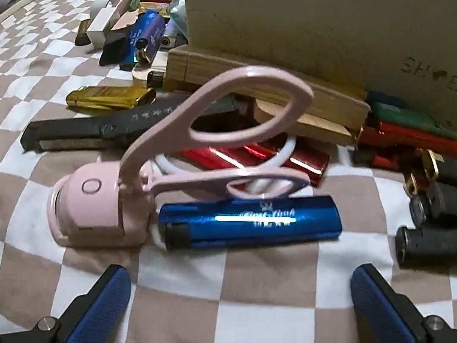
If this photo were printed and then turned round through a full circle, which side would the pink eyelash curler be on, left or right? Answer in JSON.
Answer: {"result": "left"}
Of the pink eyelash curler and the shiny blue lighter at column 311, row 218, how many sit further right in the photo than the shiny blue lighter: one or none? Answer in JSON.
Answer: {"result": "none"}
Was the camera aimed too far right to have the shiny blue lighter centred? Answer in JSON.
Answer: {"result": "no"}
